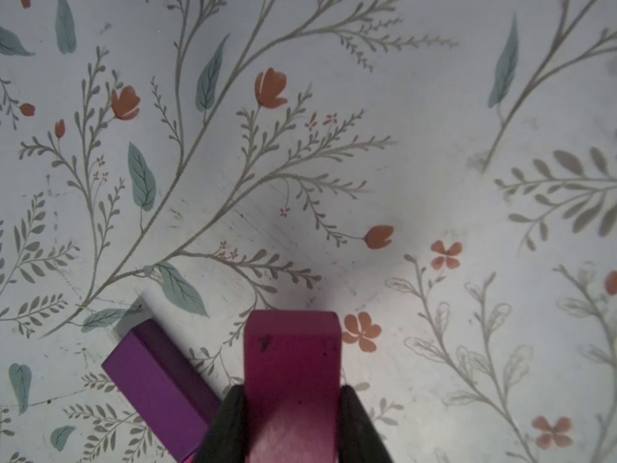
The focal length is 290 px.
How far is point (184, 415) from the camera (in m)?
0.134
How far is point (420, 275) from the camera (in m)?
0.118
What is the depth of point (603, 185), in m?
0.101
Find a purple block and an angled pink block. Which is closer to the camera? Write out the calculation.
Purple block: pixel (146, 367), depth: about 13.7 cm
Angled pink block: pixel (292, 340), depth: about 8.2 cm
Comparison: 8.2 < 13.7
Closer to the camera: angled pink block
